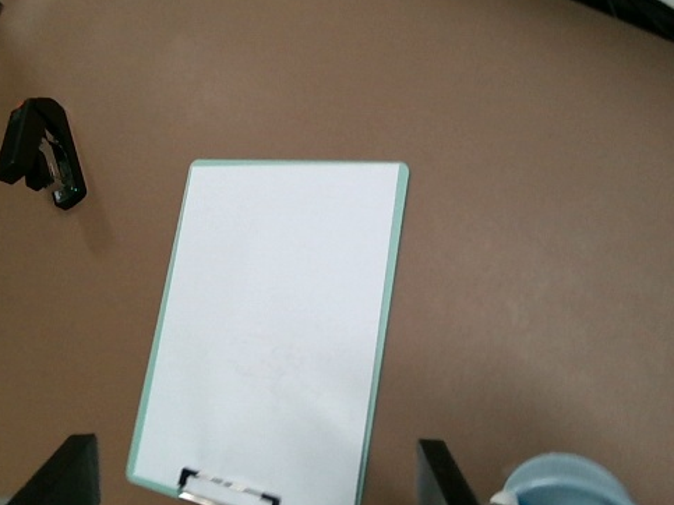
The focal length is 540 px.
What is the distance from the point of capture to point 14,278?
1.931 feet

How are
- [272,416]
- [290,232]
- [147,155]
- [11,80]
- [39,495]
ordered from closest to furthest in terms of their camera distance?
[39,495]
[272,416]
[290,232]
[147,155]
[11,80]

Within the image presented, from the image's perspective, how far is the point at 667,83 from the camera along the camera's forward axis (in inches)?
15.58

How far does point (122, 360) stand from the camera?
1.672 ft

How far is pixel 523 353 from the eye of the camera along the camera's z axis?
1.272ft

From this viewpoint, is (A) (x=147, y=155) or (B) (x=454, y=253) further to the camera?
(A) (x=147, y=155)

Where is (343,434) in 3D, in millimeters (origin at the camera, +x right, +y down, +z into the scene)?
(5, 141, 417)

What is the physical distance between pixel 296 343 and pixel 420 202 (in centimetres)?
15.3

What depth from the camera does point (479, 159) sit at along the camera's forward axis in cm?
43.0

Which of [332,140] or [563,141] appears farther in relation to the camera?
[332,140]

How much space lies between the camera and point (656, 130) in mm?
391

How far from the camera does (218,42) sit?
0.556 m

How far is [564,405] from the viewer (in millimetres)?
372

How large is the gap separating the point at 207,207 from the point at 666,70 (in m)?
0.385

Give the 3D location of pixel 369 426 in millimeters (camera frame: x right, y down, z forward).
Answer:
(24, 132, 413)

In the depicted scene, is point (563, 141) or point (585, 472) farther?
point (563, 141)

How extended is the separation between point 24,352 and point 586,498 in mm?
542

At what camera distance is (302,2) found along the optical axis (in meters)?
0.529

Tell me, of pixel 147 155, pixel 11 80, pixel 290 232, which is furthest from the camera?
pixel 11 80

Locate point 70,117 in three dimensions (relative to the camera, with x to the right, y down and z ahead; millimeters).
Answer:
(-314, -159, 612)

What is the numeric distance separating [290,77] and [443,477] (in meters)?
0.449

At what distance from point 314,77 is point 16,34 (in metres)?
0.467

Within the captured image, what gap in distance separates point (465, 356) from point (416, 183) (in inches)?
5.59
